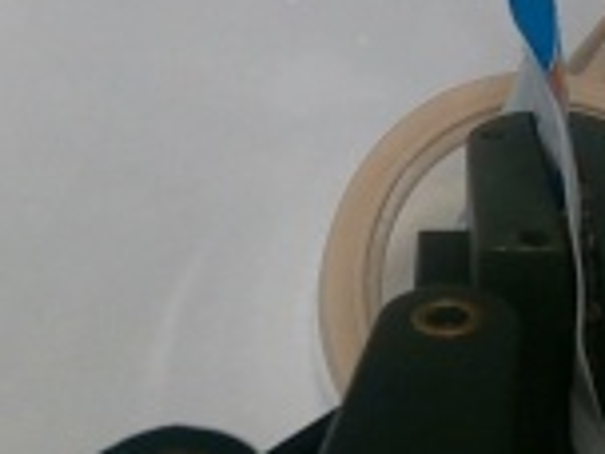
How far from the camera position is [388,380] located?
0.07 metres

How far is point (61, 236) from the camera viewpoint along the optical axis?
0.24 meters

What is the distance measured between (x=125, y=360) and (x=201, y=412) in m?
0.02

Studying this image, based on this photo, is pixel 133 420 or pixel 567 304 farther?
pixel 133 420

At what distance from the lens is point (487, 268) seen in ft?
0.29

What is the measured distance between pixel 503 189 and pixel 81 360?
0.16 meters

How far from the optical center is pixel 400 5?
0.25 metres

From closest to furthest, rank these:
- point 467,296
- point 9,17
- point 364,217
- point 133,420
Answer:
1. point 467,296
2. point 364,217
3. point 133,420
4. point 9,17

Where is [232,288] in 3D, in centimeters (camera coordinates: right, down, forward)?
(-1.7, 1.6, 23.7)

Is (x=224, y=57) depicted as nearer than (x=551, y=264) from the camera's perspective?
No

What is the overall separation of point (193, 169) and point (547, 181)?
15.4 cm

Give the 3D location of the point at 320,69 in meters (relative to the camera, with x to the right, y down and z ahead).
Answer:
(0.006, -0.045, 0.250)

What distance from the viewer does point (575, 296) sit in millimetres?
86

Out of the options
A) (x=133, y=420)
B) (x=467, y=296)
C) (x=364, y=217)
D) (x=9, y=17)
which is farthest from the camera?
(x=9, y=17)

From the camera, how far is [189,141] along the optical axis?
0.24 metres

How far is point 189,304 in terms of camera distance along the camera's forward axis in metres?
0.24

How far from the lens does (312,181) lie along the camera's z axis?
24.3cm

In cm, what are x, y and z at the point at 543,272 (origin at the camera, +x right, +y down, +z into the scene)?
(2.5, 0.5, 8.6)

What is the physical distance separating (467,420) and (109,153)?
0.19 metres

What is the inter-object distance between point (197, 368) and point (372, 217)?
103 millimetres

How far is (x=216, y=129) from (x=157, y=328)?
0.06 m

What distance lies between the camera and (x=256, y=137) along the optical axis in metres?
0.25
